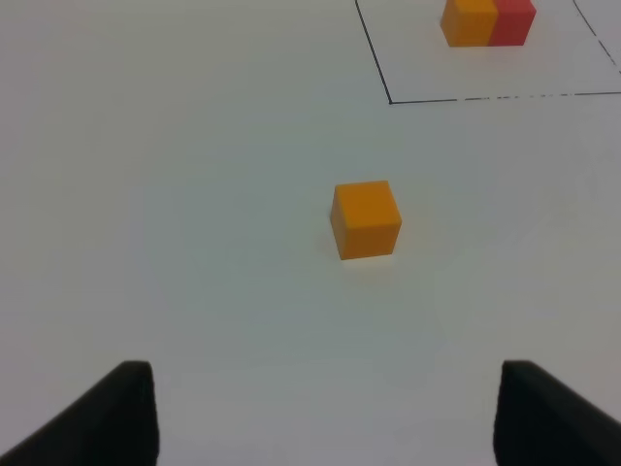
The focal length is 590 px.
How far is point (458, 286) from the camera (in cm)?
40.7
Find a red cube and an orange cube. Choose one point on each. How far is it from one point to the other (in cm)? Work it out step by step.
Red cube: pixel (516, 14), depth ≈ 56.2 cm
Orange cube: pixel (365, 217), depth ≈ 39.6 cm
Difference in the image plane ≈ 25.1 cm
Depth difference = 56.2 - 39.6 = 16.6 cm
Total distance = √(difference in the image plane² + depth difference²) = √(25.1² + 16.6²) = 30.1 cm
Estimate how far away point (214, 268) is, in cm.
40.7
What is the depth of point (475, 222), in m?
0.443
